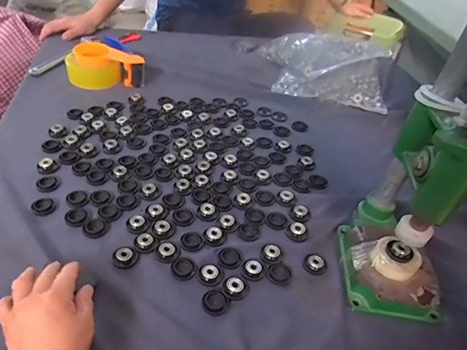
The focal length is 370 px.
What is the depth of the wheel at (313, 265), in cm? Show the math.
Opposite edges: (303, 264), (326, 264)
Physical size ≈ 3.2 cm
Apparent size = 326 - 303 = 23 px
Distance from the camera = focal length * physical size / apparent size = 370 * 3.2 / 23 = 51.5 cm
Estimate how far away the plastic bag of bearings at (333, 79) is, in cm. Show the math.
Opposite edges: (259, 53), (379, 77)
Physical size ≈ 30.2 cm
Apparent size = sqrt((379 - 259)^2 + (77 - 53)^2) = 122 px
Distance from the camera = focal length * physical size / apparent size = 370 * 30.2 / 122 = 91.6 cm
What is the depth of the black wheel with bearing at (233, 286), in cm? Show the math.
Opposite edges: (222, 288), (247, 288)
Physical size ≈ 3.2 cm
Apparent size = 247 - 222 = 25 px
Distance from the camera = focal length * physical size / apparent size = 370 * 3.2 / 25 = 47.4 cm
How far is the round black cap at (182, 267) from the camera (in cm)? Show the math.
Opposite edges: (170, 268), (196, 268)
Physical size ≈ 3.4 cm
Apparent size = 196 - 170 = 26 px
Distance from the camera = focal length * physical size / apparent size = 370 * 3.4 / 26 = 48.4 cm
